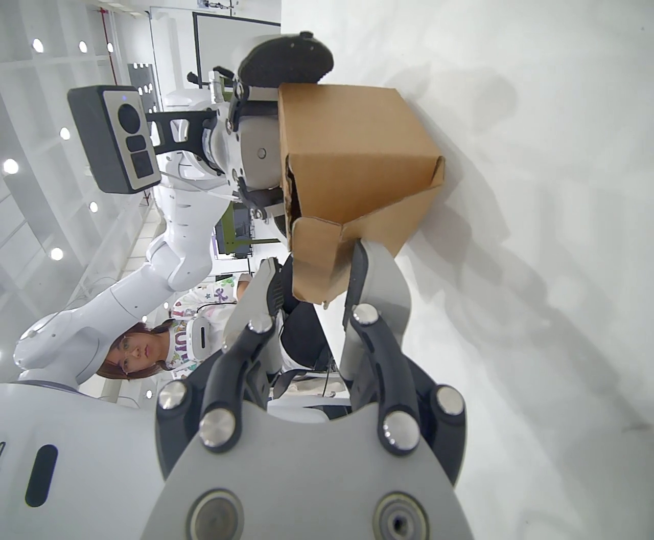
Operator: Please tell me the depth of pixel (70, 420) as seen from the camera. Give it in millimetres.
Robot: 308 mm
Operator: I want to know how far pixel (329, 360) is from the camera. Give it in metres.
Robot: 0.854 m
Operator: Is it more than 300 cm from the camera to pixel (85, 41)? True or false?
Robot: true
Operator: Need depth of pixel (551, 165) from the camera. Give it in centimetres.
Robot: 9.0 cm
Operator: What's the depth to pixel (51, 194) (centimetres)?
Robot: 408.4 cm
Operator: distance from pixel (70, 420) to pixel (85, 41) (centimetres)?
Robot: 773.9 cm
